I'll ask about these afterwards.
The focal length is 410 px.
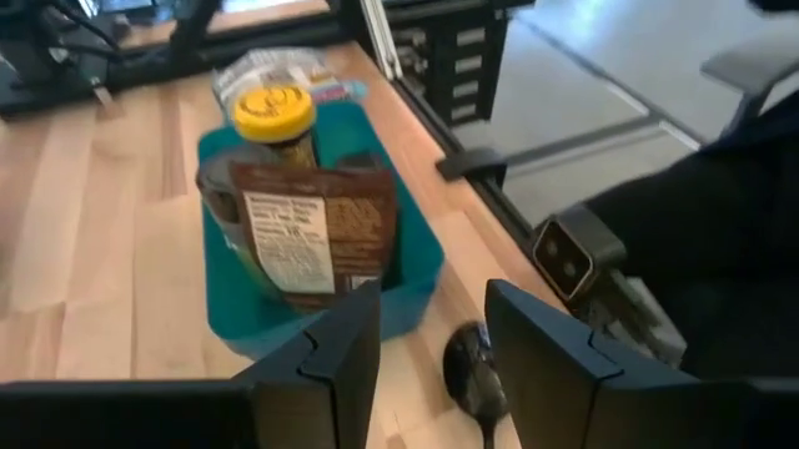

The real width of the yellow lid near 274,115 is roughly 1.9 in.
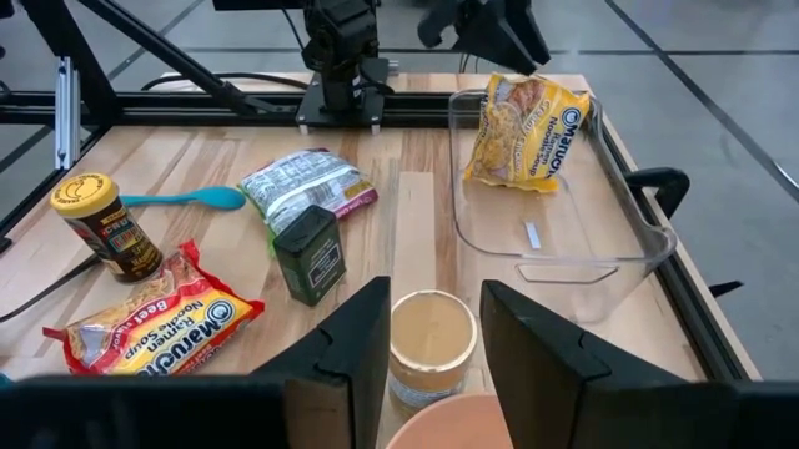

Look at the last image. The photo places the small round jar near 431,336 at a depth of 9.9 in.
